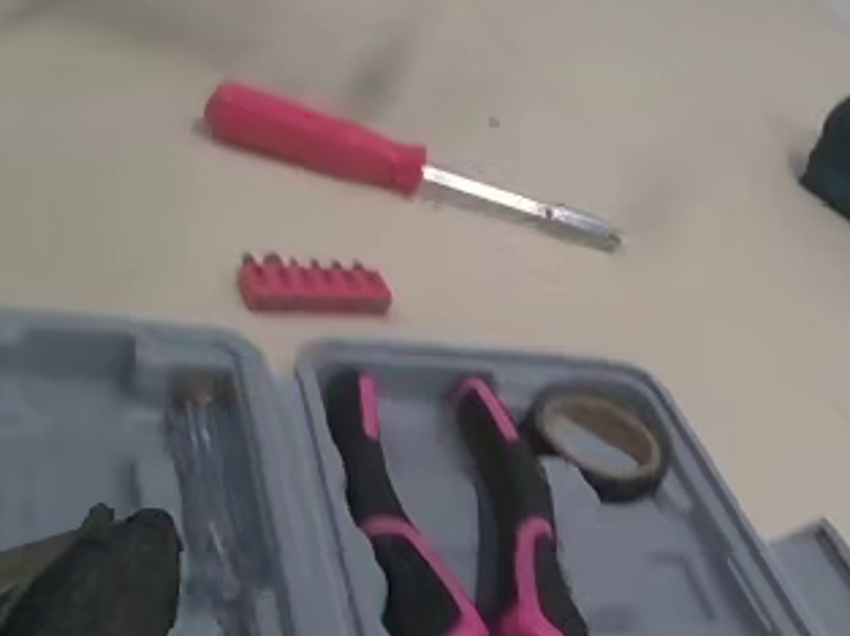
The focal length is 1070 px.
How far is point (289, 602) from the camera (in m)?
0.224
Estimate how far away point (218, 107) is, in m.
0.391
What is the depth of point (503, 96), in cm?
52.2
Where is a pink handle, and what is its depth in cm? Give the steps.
Position in the image: (251, 120)
Opposite edges: (206, 104), (423, 176)
Span in the image = √((423 - 206)² + (176 - 104)²) = 229 px
Actual span ≈ 8.4 cm
Depth = focal length · actual span / span in the image = 1070 · 8.4 / 229 = 39.2 cm
